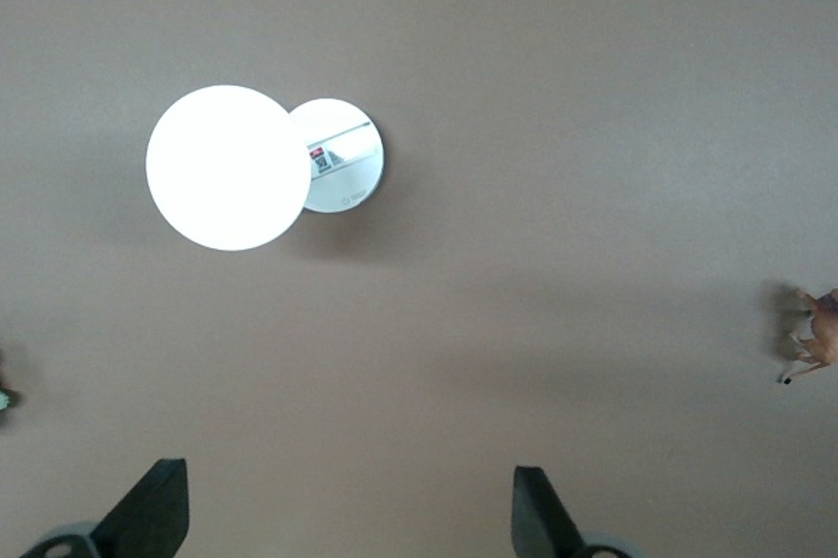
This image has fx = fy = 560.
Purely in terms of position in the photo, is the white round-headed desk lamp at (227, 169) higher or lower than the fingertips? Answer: higher
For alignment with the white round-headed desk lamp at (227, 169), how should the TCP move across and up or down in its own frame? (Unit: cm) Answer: left: 10.4 centimeters and up: 12.7 centimeters
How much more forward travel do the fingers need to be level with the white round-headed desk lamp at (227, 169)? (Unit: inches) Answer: 9.7 inches
